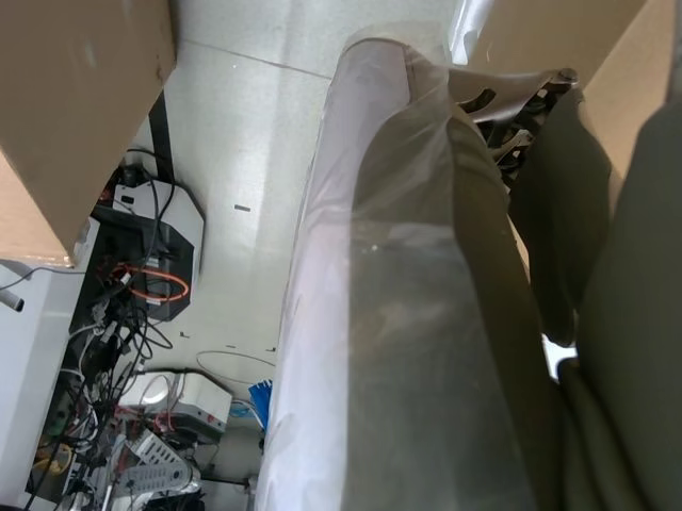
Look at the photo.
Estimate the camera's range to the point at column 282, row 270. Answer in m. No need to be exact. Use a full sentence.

The point at column 282, row 270 appears at a camera distance of 1.36 meters.

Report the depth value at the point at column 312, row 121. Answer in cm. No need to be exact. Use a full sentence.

The point at column 312, row 121 sits 82 centimeters from the camera.

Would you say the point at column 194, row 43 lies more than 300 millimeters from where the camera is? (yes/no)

yes

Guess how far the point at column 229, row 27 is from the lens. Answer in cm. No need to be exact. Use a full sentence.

From the lens, the point at column 229, row 27 is about 67 centimeters away.

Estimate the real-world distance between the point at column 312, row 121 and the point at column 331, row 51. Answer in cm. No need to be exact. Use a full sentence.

The point at column 331, row 51 lies at a distance from the point at column 312, row 121 of about 16 centimeters.

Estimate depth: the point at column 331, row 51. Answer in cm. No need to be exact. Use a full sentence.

The range from the camera to the point at column 331, row 51 is 68 centimeters.

